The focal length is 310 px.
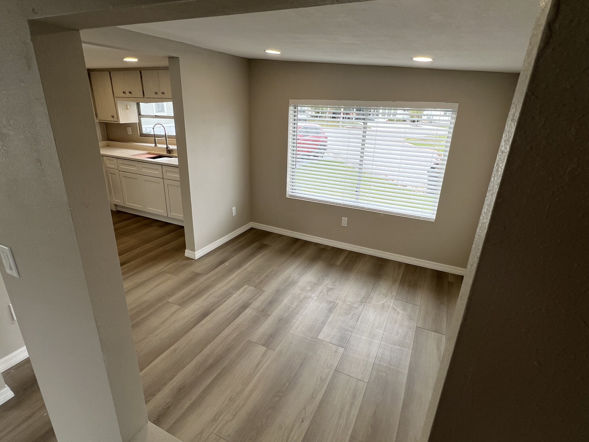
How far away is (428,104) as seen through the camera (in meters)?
3.06

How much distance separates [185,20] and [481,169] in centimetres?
283

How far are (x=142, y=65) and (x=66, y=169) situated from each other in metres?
3.93

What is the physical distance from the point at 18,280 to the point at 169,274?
83.2 inches

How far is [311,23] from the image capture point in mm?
1420

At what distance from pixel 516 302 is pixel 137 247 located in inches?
161

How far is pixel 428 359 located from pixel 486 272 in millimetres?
2165

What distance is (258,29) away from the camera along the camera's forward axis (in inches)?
66.7

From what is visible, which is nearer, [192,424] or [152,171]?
[192,424]

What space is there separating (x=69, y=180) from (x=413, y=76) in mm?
3109

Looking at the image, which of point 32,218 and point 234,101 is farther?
point 234,101

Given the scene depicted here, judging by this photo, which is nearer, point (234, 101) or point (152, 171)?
point (234, 101)

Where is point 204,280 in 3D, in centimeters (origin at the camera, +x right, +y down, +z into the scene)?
(-92, 61, 318)

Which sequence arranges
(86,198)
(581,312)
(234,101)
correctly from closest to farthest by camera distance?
1. (581,312)
2. (86,198)
3. (234,101)

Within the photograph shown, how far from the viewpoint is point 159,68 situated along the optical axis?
4199 millimetres

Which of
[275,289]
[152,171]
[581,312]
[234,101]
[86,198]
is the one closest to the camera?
[581,312]

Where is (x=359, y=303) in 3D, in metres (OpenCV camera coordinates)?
(0.61, 0.77, 2.91)

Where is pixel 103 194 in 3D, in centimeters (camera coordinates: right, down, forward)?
(-62, -9, 100)

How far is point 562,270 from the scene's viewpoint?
17.5 inches

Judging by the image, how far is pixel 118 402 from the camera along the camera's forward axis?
4.00 feet

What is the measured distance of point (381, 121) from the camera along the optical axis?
10.9 feet

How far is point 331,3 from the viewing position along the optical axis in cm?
51

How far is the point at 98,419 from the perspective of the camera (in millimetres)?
1280
